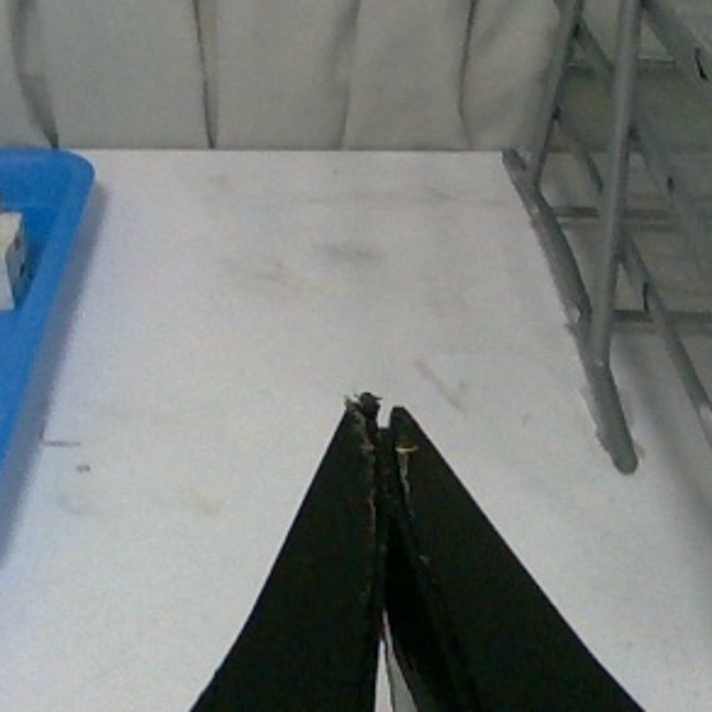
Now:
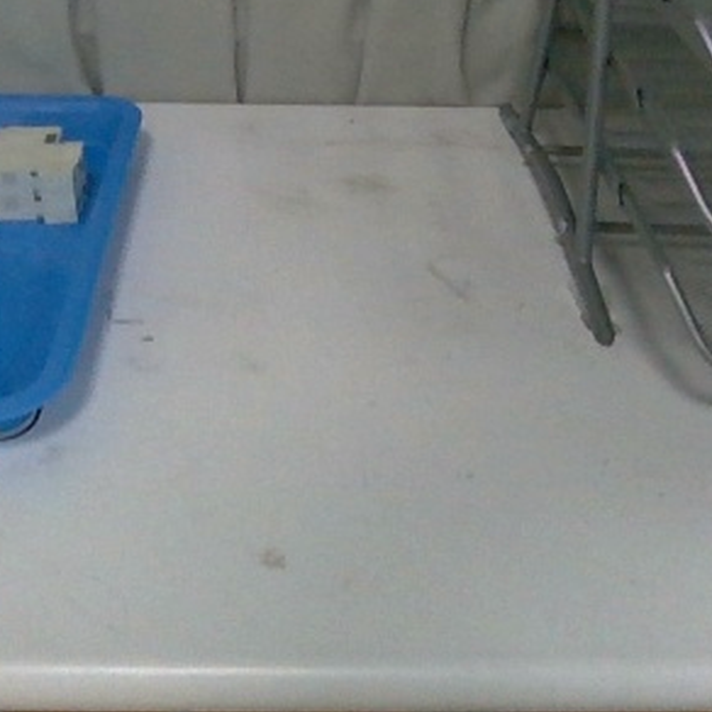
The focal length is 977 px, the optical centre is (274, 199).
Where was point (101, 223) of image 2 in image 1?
[39, 312]
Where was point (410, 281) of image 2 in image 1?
[397, 385]
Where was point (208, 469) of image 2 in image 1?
[143, 656]
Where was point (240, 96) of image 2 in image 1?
[211, 140]
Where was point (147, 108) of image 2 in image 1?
[104, 159]
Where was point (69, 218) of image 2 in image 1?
[3, 304]
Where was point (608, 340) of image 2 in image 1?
[629, 467]
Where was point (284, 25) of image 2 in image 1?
[257, 66]
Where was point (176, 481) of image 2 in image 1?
[103, 676]
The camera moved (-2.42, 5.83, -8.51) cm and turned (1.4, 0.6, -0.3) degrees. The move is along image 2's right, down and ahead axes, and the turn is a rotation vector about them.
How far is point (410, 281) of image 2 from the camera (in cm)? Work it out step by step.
In image 1: (397, 385)
Lens distortion: small
With the camera's turn undone = (397, 385) rotated by (-1.4, -0.6, 0.3) degrees = (386, 410)
Parallax in y = 410 - 281 = 129 px
Pixels from centre = 410 - 199 = 211 px
Depth = (focal length * move down - pixels from centre * move ahead) / parallax = (977 * 5.83 - 211 * (-8.51)) / 129 = (5695.91 - (-1795.61)) / 129 = 7491.52 / 129 = 58.1 cm
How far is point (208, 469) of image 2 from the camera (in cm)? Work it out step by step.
In image 1: (143, 656)
Lens distortion: small
With the camera's turn undone = (143, 656) rotated by (-1.4, -0.6, 0.3) degrees = (128, 685)
Parallax in y = 685 - 469 = 216 px
Pixels from centre = 685 - 199 = 486 px
Depth = (focal length * move down - pixels from centre * move ahead) / parallax = (977 * 5.83 - 486 * (-8.51)) / 216 = (5695.91 - (-4135.86)) / 216 = 9831.77 / 216 = 45.5 cm
